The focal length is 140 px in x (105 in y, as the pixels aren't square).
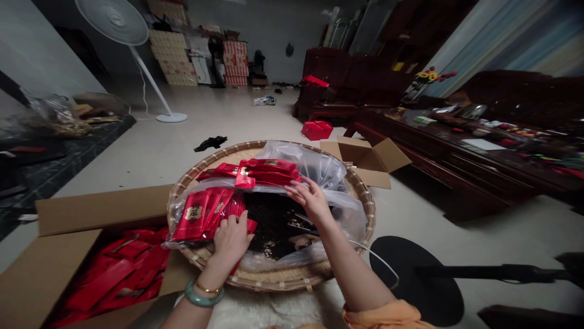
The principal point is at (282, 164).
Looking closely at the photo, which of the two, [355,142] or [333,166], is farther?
[355,142]

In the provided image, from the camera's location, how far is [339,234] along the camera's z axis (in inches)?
11.07

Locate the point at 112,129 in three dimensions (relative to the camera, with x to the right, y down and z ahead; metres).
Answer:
(-1.635, -0.444, 1.369)

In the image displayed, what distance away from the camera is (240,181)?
1.337 ft

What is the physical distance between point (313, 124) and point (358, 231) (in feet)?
5.29

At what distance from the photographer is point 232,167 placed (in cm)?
47.4

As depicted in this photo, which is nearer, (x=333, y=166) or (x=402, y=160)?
(x=333, y=166)

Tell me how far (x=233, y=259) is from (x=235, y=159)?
505 mm

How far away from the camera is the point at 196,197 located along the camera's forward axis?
1.338 ft

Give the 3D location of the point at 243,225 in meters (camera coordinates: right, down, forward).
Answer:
(-0.094, 0.200, 0.349)

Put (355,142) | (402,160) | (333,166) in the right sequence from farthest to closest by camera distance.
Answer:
(355,142) > (402,160) > (333,166)

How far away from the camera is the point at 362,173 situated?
0.85 metres

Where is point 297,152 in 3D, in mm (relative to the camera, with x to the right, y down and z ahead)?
(51, -51, 463)

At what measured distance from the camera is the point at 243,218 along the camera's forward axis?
37.5 cm

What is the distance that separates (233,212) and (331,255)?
28.4cm

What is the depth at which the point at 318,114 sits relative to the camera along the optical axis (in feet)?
5.95

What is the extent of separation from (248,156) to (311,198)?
488 millimetres

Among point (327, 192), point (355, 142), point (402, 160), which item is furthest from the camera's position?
point (355, 142)

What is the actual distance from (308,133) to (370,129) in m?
0.69

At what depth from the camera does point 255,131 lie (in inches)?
78.23

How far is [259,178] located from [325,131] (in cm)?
156.6

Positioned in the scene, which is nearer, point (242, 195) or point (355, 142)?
point (242, 195)

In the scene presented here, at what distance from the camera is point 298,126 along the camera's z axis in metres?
2.09
